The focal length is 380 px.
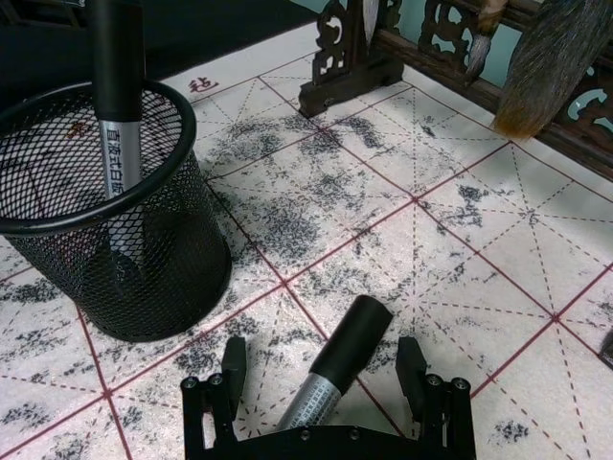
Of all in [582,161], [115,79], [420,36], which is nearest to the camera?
[115,79]

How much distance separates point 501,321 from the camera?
193 mm

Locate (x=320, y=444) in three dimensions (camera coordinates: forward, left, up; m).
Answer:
(0.103, -0.005, -0.059)

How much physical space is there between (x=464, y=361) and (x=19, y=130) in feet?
0.766

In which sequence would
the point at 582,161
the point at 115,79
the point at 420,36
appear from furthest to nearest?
the point at 420,36
the point at 582,161
the point at 115,79

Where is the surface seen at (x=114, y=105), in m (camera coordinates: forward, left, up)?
(0.148, 0.075, 0.049)

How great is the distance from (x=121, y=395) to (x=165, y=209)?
0.099m

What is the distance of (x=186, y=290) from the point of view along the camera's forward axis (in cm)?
18.1

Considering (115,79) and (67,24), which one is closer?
(115,79)

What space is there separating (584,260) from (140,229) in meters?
0.234

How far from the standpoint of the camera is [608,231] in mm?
226

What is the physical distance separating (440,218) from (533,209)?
0.199 feet

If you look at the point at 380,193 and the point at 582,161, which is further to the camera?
the point at 380,193

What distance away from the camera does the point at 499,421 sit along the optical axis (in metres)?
0.165

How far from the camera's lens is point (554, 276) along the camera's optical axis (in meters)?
0.208

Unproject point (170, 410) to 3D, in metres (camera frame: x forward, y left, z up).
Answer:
(0.173, 0.061, -0.083)

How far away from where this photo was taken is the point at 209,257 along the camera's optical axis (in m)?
0.189

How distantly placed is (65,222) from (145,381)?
9.9 centimetres

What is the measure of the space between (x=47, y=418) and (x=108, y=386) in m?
0.028

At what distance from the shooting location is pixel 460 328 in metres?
0.192

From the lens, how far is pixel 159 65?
0.375m

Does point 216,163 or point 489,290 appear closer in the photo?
point 489,290

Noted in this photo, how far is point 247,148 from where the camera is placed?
29.0 centimetres
